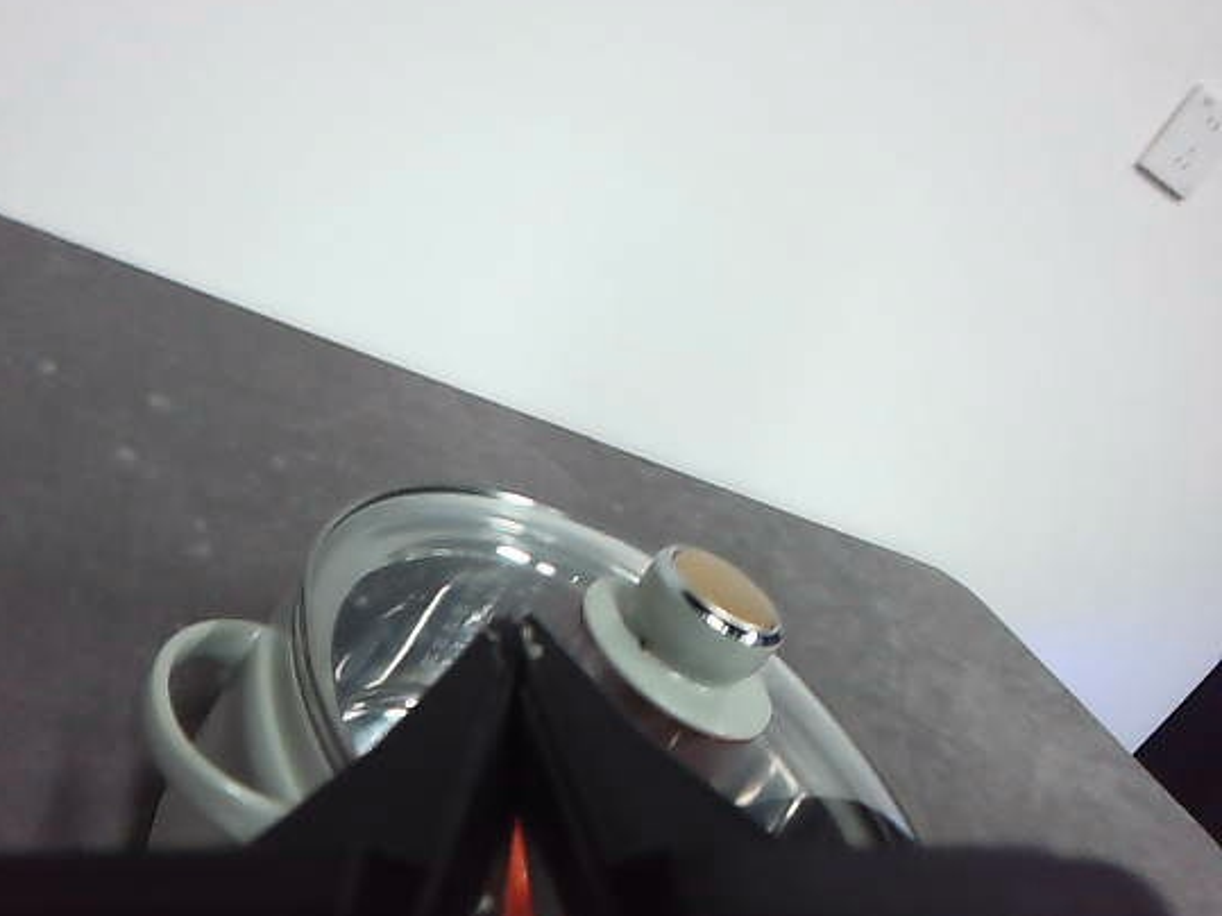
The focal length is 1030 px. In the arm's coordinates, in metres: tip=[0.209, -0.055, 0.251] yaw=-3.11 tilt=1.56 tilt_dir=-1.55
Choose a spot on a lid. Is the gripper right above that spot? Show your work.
Lid: at (452, 624)
Going straight down, the gripper lands: below the picture
Error right in the picture ≈ 0.047 m
Error up in the picture ≈ 0.241 m
Picture right, in the arm's axes = (cos(yaw), sin(yaw)) = (cos(-3.11), sin(-3.11)) = (-1.000, -0.032)
Picture up, in the arm's axes = (-sin(yaw), cos(yaw)) = (0.032, -1.000)
Move = error right × picture right + error up × picture up = 0.047 × (-1.000, -0.032) + 0.241 × (0.032, -1.000) = (-0.039, -0.243) m
New position = tip + move = (0.209, -0.055) + (-0.039, -0.243) = (0.170, -0.298) m
Length of the move = √((-0.039)² + (-0.243)²) = 0.246 m
Lined up (within 0.02 m)? 0.246 ≥ 0.02, so no
